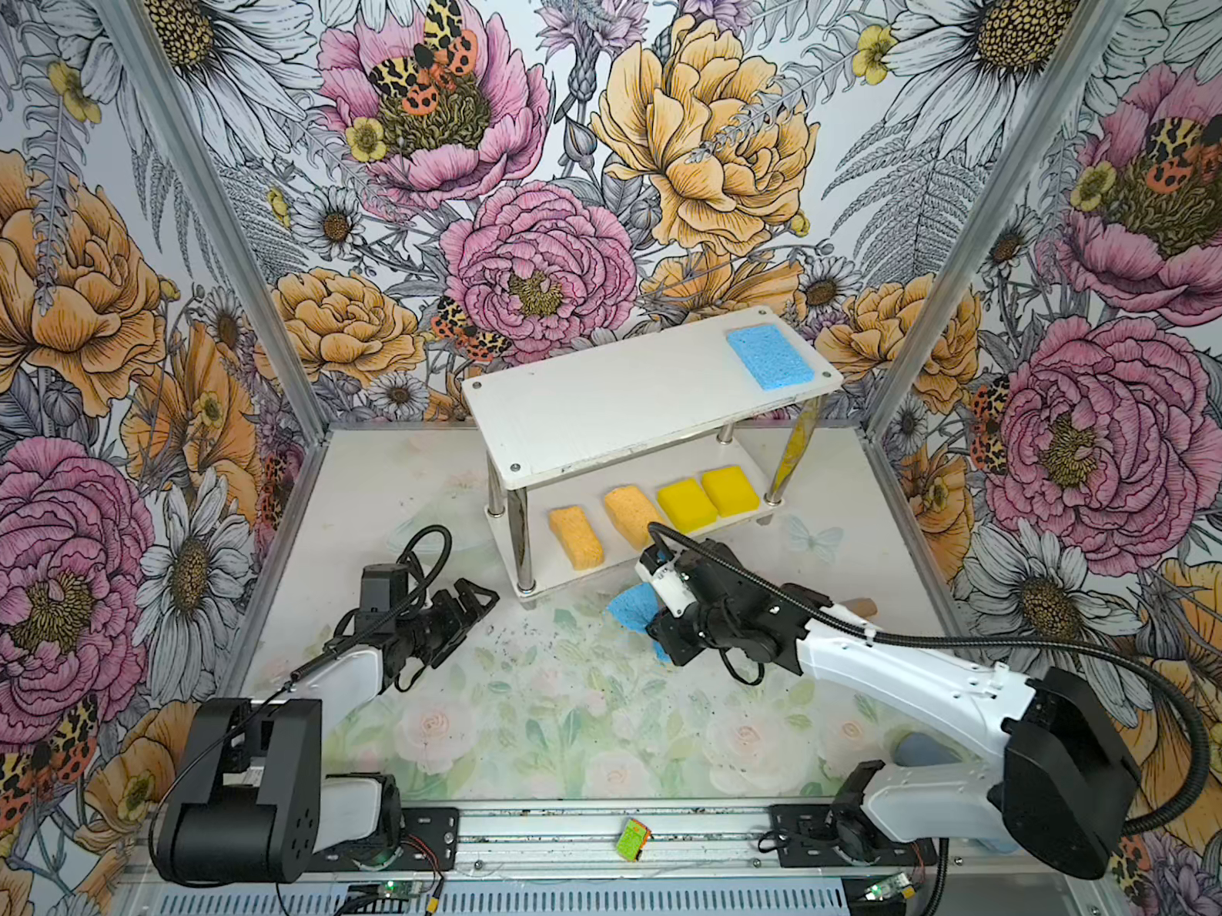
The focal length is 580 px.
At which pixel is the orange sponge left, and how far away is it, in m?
(570, 524), 0.965 m
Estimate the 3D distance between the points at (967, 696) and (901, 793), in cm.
20.5
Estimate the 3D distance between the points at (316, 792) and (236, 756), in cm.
7.4
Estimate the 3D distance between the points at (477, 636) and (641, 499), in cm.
35.6
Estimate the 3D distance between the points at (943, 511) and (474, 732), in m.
0.900
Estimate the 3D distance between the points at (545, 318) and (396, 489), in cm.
43.5
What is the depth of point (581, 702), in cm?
86.6
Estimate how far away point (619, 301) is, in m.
1.064
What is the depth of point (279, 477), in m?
1.140
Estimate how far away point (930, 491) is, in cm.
110.6
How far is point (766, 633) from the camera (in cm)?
59.3
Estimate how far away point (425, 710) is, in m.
0.863
